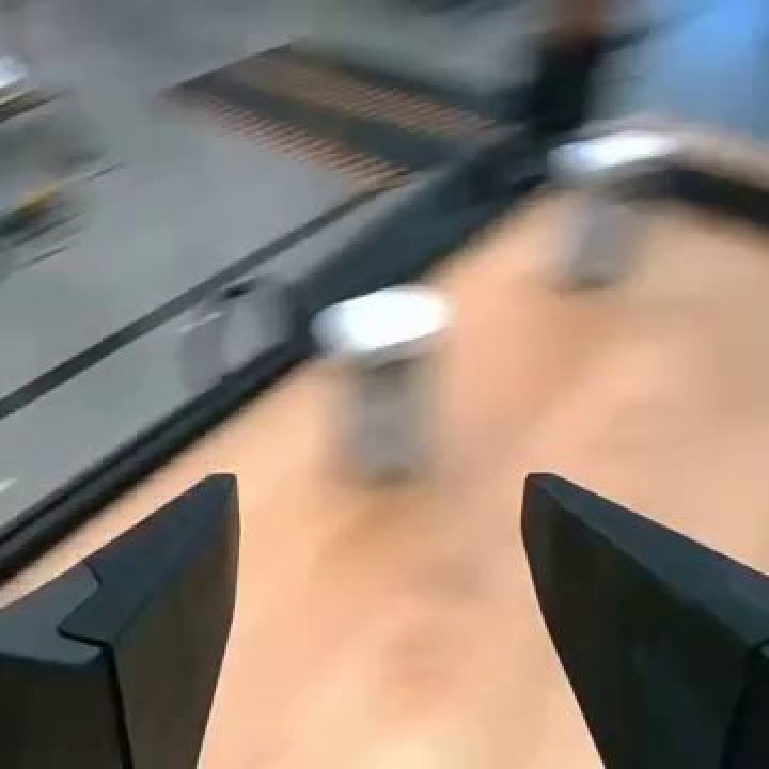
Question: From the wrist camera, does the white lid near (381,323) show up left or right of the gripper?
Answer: Right.

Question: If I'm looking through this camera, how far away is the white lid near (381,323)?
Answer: Around 0.355 m.

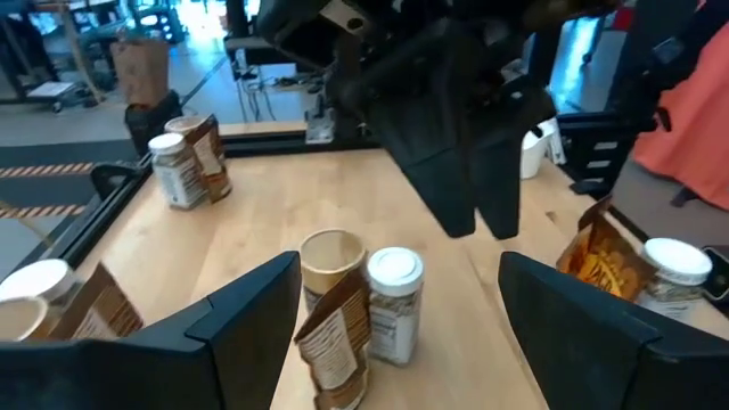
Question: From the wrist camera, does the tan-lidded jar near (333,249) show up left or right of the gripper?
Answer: Left.

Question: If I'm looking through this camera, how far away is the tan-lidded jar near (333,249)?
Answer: Around 0.317 m.

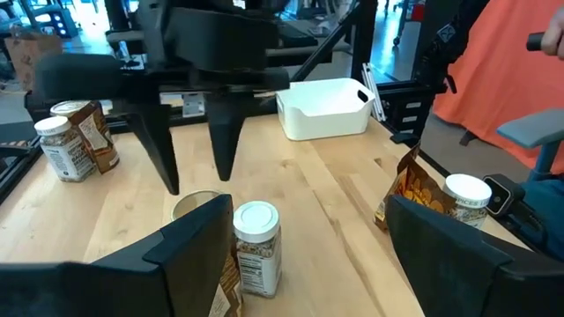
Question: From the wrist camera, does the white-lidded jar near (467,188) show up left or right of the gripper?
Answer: Right.

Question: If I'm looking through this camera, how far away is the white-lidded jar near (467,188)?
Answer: Around 0.303 m.

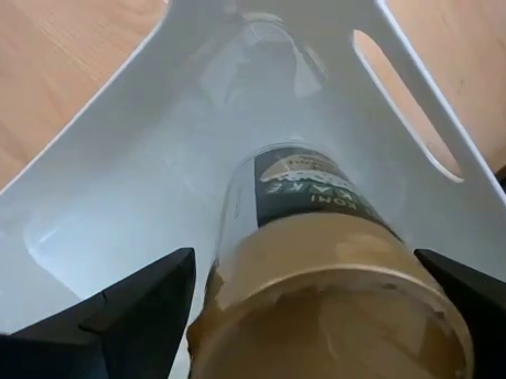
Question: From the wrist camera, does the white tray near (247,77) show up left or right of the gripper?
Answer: Left.

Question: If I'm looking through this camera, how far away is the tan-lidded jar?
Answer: Around 0.073 m.

